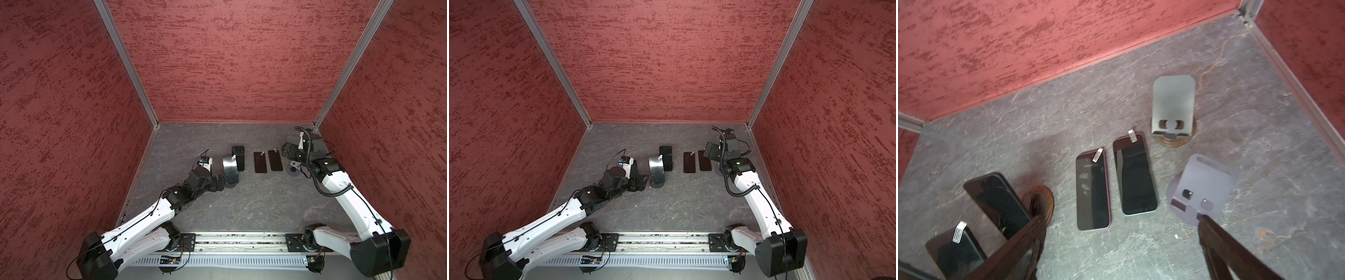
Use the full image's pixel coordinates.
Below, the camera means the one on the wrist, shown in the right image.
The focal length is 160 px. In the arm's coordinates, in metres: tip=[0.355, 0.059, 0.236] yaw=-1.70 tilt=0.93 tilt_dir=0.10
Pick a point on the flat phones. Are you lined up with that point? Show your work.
Flat phones: pixel (1092, 191)
Spot straight below the gripper: (1153, 216)
Error right in the image ≈ -0.120 m
Error up in the image ≈ 0.045 m
Image right, in the arm's axes = (cos(yaw), sin(yaw)) = (cos(-1.70), sin(-1.70)) = (-0.129, -0.992)
Image up, in the arm's axes = (-sin(yaw), cos(yaw)) = (0.992, -0.129)
Move = error right × image right + error up × image up = -0.120 × (-0.129, -0.992) + 0.045 × (0.992, -0.129) = (0.060, 0.113) m
Target = tip + move = (0.355, 0.059) + (0.060, 0.113) = (0.415, 0.172) m
Length of the move = √(0.060² + 0.113²) = 0.128 m
Lined up (within 0.02 m)? 0.128 ≥ 0.02, so no
